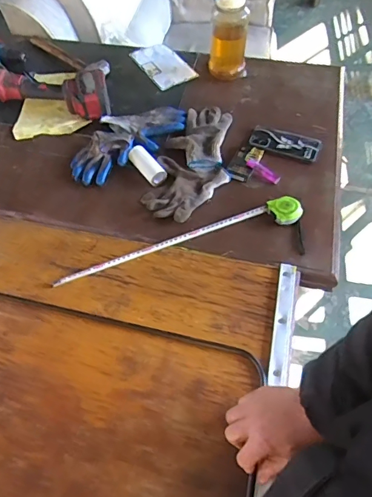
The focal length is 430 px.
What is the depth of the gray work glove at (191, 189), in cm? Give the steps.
Opposite edges: (140, 201), (230, 179)
Actual span ≈ 19.7 cm
Span in the image = √((230 − 140)² + (201 − 179)²) = 93 px
Distance from the camera = focal length × actual span ÷ span in the image = 430 × 19.7 ÷ 93 = 91.1 cm
